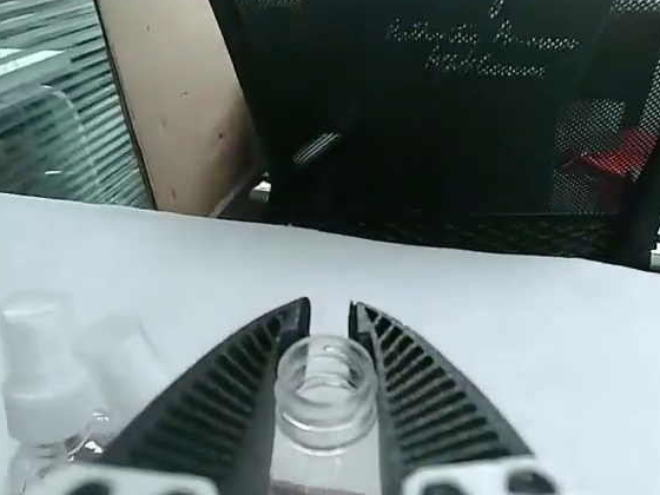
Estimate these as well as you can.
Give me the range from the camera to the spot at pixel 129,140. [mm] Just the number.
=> 1117
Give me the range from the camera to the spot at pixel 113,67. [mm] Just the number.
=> 1017
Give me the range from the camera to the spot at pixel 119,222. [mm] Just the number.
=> 533
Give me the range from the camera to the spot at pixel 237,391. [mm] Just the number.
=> 105
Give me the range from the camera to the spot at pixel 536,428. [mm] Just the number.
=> 294
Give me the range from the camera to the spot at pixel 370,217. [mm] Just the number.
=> 579
